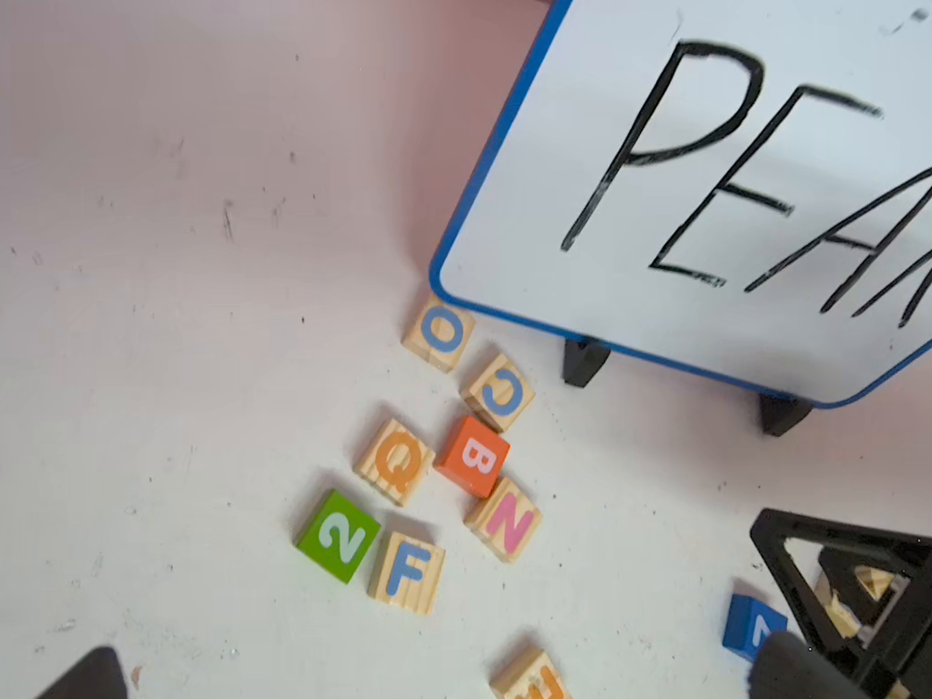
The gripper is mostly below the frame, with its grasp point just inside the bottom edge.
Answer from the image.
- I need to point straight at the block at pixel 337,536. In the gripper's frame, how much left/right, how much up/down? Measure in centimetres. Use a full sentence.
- To center the block at pixel 337,536 on the tool axis, the gripper moves 3.6 cm to the left and 11.4 cm down.
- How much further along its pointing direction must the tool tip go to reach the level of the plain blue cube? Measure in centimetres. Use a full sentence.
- The plain blue cube lies ahead of the gripper tips, along the gripper axis, by 17.9 cm.
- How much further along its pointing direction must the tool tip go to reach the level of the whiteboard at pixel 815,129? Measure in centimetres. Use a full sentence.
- The whiteboard lies ahead of the gripper tips, along the gripper axis, by 20.7 cm.
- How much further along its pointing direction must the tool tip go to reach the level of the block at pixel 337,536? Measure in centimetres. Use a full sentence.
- The block at pixel 337,536 lies ahead of the gripper tips, along the gripper axis, by 15.0 cm.
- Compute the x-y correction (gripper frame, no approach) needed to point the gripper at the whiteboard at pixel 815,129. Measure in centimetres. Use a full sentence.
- To center the whiteboard at pixel 815,129 on the tool axis, the gripper moves 17.2 cm to the right and 4.7 cm up.
